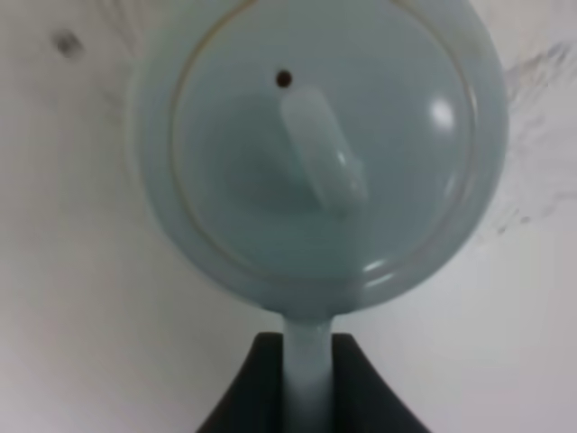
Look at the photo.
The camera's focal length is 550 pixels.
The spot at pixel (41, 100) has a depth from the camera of 199 millimeters.
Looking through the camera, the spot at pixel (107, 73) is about 193 millimeters away.
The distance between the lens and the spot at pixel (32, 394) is 270 millimeters.
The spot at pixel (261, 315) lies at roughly 243 millimeters from the camera.
